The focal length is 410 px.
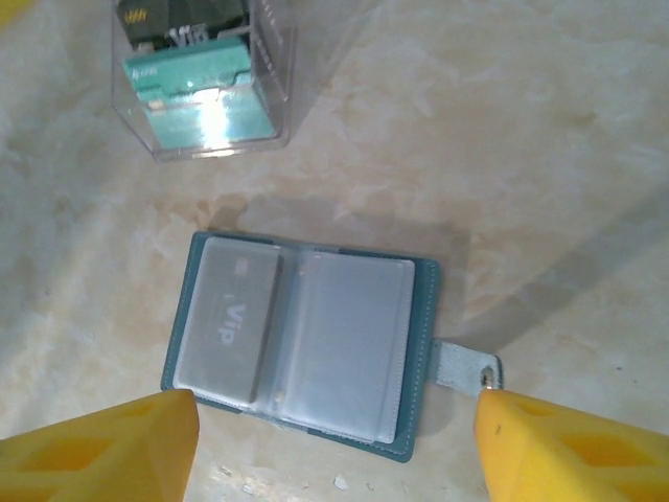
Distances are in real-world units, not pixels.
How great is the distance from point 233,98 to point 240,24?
0.044 meters

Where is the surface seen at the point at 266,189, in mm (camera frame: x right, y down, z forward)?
(-45, -43, 267)

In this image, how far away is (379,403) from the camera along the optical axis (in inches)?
8.28

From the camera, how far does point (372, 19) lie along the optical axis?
0.884ft

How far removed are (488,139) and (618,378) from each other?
13.7 centimetres

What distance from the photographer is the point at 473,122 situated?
23.5 centimetres

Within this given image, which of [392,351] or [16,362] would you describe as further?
[16,362]

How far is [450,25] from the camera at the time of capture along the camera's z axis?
9.90 inches

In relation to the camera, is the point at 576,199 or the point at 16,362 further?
the point at 16,362

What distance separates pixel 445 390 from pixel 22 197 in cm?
36.0

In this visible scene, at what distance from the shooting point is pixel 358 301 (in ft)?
0.739

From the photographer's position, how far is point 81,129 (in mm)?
332

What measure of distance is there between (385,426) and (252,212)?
0.151 metres

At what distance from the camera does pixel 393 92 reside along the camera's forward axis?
0.833ft

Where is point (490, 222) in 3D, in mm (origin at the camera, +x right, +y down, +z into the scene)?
(84, -18, 221)

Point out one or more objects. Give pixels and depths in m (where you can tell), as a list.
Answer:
- whitish credit card (224,325): 0.245 m
- clear box (198,84)

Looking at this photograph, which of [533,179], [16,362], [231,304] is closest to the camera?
[533,179]

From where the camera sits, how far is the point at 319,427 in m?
0.219
